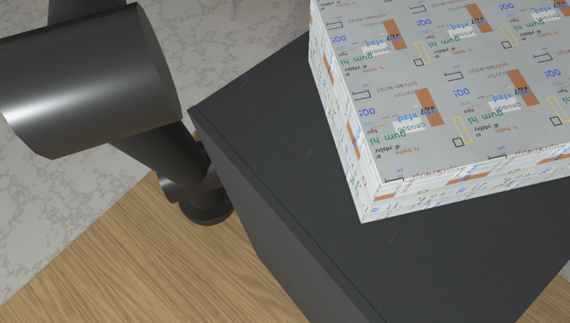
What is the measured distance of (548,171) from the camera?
25.0 cm

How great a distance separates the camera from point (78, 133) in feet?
1.000

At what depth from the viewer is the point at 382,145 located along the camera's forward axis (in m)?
0.211

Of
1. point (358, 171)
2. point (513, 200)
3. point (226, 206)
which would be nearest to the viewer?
point (358, 171)

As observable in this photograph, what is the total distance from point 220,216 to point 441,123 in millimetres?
720

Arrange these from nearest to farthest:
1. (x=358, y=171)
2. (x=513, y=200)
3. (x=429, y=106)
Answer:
1. (x=429, y=106)
2. (x=358, y=171)
3. (x=513, y=200)

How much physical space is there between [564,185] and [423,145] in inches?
5.80

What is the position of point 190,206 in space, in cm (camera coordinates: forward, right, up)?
(88.7, -22.8, -11.0)

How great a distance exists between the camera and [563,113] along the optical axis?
0.216 meters

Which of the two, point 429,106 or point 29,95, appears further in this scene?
point 29,95

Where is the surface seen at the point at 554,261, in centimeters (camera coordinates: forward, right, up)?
(25.0, 18.3, -6.8)

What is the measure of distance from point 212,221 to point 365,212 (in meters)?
0.675

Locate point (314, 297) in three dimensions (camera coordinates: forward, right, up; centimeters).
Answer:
(41.2, 3.3, -15.2)

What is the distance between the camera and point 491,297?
0.241 metres

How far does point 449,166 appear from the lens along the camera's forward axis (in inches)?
8.00

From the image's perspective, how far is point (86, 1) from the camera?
0.358 m

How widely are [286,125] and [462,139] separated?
0.139 metres

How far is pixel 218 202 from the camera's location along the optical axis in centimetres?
88.1

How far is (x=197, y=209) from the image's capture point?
883 millimetres

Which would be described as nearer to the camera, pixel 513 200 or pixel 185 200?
pixel 513 200

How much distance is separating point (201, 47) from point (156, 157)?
1.832 metres

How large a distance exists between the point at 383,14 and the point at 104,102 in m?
0.223

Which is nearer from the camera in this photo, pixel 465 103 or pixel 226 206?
pixel 465 103
